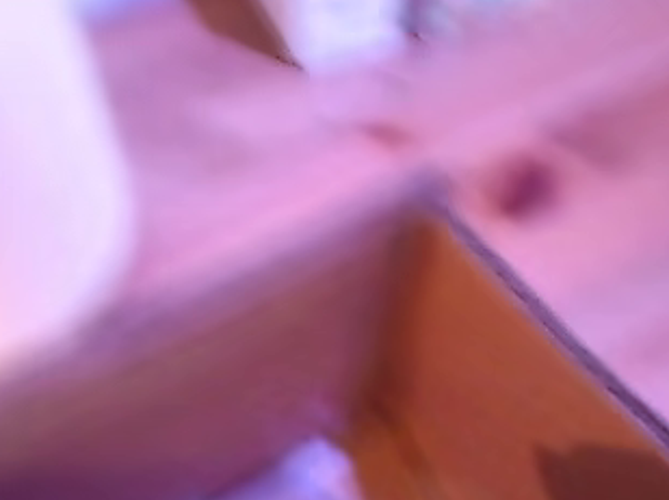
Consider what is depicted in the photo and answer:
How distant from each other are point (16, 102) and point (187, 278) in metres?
0.123

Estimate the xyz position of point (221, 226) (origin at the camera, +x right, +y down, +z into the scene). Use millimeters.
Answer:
(-50, -11, 439)

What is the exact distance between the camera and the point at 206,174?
45.8 centimetres

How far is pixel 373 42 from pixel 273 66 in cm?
5.2

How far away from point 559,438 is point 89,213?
0.667 ft

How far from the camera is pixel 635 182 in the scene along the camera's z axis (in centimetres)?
45.9

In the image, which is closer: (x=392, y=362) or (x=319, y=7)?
(x=392, y=362)

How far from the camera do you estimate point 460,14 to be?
20.33 inches

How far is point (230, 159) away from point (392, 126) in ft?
0.262

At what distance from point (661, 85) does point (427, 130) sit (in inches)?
4.73

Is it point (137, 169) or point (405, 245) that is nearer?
point (405, 245)

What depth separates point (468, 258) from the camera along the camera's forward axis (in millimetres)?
262

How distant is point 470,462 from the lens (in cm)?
31.6

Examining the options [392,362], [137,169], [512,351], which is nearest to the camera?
[512,351]

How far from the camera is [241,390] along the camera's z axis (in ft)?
0.939

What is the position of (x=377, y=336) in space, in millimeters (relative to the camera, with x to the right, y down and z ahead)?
(14, 28, 319)

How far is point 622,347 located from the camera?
40.5 cm

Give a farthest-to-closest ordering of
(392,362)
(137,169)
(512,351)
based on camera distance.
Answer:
(137,169), (392,362), (512,351)

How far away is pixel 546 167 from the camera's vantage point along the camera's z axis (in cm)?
46.4

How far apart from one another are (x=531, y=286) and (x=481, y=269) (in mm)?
171

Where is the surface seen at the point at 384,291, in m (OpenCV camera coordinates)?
(0.015, 0.013, 0.300)

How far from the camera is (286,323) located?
0.276 meters

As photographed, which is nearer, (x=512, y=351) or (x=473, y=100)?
(x=512, y=351)
